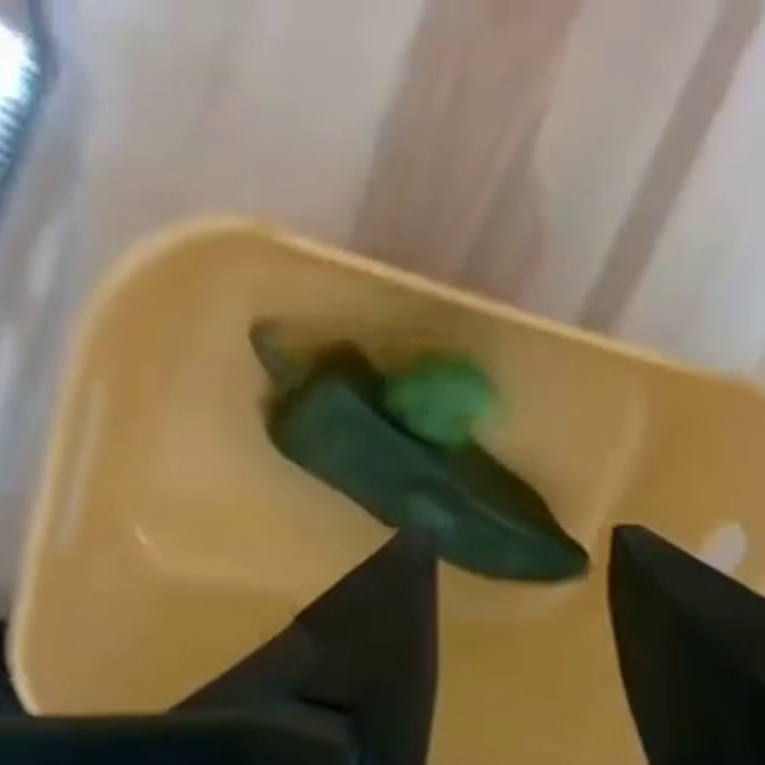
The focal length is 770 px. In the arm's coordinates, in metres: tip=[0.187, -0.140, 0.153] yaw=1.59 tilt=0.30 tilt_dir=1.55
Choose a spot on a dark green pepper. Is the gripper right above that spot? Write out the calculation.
Dark green pepper: pixel (427, 481)
Spot straight below the gripper: (345, 330)
Gap right in the image ≈ 0.018 m
Gap up in the image ≈ -0.043 m
Image right, in the arm's axes = (cos(yaw), sin(yaw)) = (cos(1.59), sin(1.59)) = (-0.019, 1.000)
Image up, in the arm's axes = (-sin(yaw), cos(yaw)) = (-1.000, -0.019)
Move = gap right · image right + gap up · image up = 0.018 · (-0.019, 1.000) + (-0.043) · (-1.000, -0.019) = (0.043, 0.019) m
Goal = tip + move = (0.187, -0.140) + (0.043, 0.019) = (0.230, -0.121) m
Distance to move = √(0.043² + 0.019²) = 0.047 m
Lined up (within 0.02 m)? 0.047 ≥ 0.02, so no
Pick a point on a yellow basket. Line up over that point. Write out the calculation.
Yellow basket: pixel (165, 519)
Spot straight below the gripper: (345, 330)
Gap right in the image ≈ -0.063 m
Gap up in the image ≈ -0.061 m
Image right, in the arm's axes = (cos(yaw), sin(yaw)) = (cos(1.59), sin(1.59)) = (-0.019, 1.000)
Image up, in the arm's axes = (-sin(yaw), cos(yaw)) = (-1.000, -0.019)
Move = gap right · image right + gap up · image up = -0.063 · (-0.019, 1.000) + (-0.061) · (-1.000, -0.019) = (0.062, -0.062) m
Goal = tip + move = (0.187, -0.140) + (0.062, -0.062) = (0.249, -0.202) m
Distance to move = √(0.062² + (-0.062)²) = 0.088 m
Already lined up (within 0.02 m)? 0.088 ≥ 0.02, so no
